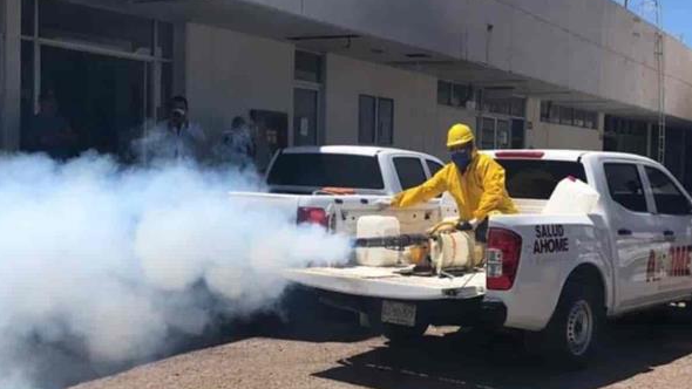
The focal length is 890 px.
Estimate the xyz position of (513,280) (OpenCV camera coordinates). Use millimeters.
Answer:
(1225, 632, 6482)

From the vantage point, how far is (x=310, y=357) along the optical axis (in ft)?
25.8

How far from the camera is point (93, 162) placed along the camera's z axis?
28.0 ft

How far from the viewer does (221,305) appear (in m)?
8.56

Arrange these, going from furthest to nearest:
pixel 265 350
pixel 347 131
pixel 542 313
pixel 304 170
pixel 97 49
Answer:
pixel 347 131
pixel 97 49
pixel 304 170
pixel 265 350
pixel 542 313

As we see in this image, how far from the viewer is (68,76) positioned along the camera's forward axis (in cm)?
1201

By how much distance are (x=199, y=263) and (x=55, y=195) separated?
1.28 meters

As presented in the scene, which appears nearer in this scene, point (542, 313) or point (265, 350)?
point (542, 313)

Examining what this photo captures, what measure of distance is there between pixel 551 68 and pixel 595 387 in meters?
16.5

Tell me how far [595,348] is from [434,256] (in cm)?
171

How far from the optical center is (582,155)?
801 cm

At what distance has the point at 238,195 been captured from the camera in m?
8.14

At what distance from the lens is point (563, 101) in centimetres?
2702

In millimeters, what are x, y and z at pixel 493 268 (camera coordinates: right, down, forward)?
(1086, 549, 6532)

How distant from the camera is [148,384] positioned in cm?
688

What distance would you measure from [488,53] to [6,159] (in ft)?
40.7

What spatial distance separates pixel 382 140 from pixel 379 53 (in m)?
2.34

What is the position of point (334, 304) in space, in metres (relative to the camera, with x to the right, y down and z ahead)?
(-0.09, 0.86, 7.03)

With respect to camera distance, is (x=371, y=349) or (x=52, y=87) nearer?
(x=371, y=349)

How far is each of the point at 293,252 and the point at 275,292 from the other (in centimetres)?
43

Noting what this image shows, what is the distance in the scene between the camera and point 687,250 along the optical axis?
882 centimetres

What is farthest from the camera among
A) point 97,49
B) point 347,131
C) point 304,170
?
point 347,131
